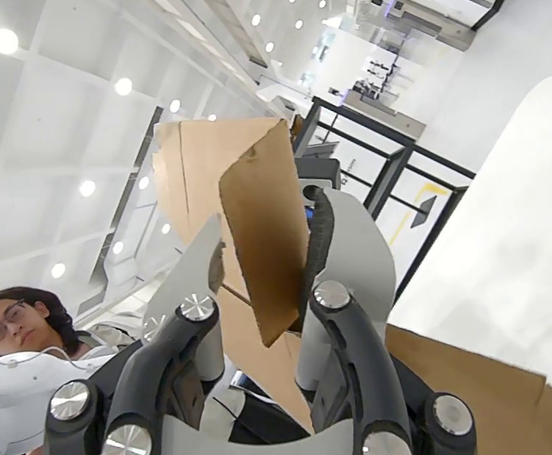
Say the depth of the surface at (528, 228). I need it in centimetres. The surface at (528, 228) appears at a camera distance of 40.2 cm.
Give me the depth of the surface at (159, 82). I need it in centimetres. The camera is separated from the surface at (159, 82) by 482.4 cm.
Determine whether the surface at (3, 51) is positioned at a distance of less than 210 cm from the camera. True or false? False
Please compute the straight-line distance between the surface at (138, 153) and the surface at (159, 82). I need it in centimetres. The Euclidean distance from the surface at (138, 153) to the surface at (159, 82) measures 103.9 cm.
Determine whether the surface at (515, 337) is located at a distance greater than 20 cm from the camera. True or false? True
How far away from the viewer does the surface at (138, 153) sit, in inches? The z-distance from the camera to the surface at (138, 153) is 197.6 in.
